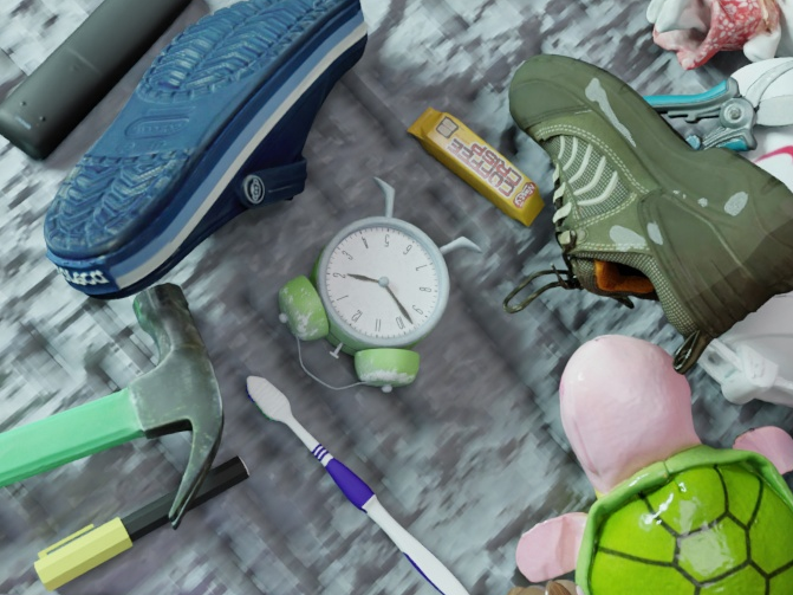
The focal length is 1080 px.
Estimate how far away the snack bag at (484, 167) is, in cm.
69.5
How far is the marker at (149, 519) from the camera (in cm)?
60.0
